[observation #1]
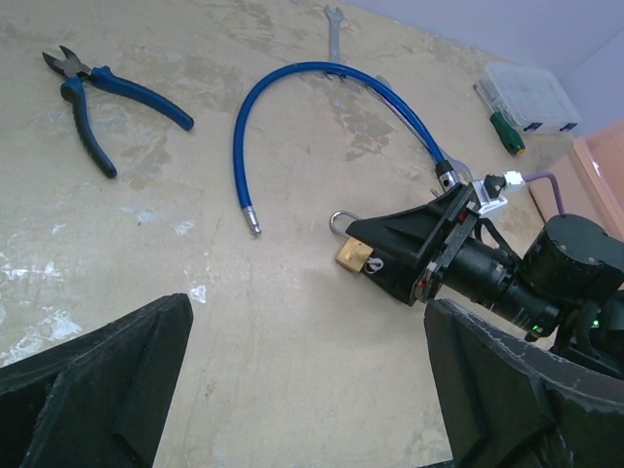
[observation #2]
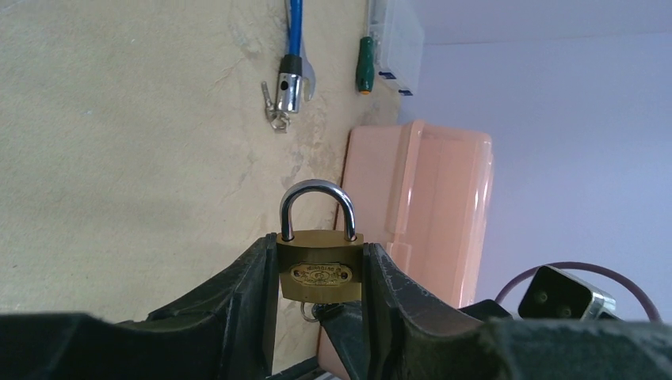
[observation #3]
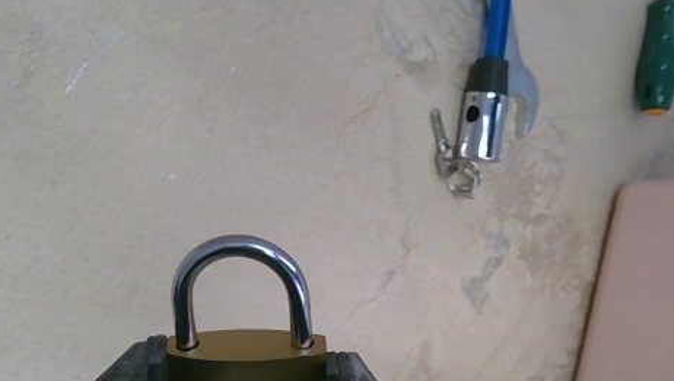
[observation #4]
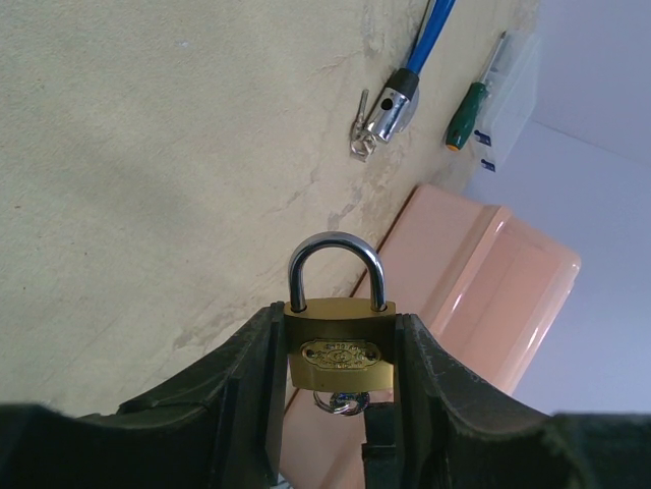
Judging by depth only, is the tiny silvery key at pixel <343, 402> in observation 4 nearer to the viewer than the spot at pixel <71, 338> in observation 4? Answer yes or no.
Yes.
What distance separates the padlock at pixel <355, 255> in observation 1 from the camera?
Approx. 46.7 cm.
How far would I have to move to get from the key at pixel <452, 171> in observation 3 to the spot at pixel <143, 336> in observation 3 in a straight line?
Approx. 21.2 cm.
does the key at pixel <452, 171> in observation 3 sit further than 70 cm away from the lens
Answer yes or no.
No.
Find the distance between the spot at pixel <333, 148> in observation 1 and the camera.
Approx. 54.9 cm.
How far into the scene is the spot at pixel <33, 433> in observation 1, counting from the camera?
Approx. 7.0 cm.
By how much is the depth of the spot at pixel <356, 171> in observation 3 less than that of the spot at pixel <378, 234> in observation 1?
6.1 cm.
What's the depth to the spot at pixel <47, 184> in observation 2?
Approx. 19.6 cm.
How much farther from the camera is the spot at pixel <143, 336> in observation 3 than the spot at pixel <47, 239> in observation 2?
7.3 cm.
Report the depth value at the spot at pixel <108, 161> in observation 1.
Approx. 40.2 cm.
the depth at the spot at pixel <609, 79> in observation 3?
Approx. 50.1 cm.
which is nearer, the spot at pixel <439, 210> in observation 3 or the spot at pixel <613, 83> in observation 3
The spot at pixel <439, 210> in observation 3.
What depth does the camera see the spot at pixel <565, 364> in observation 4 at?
Approx. 66.3 cm.
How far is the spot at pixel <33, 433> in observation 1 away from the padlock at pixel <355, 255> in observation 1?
Approx. 40.8 cm.
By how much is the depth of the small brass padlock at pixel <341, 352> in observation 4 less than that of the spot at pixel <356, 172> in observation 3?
21.7 cm.
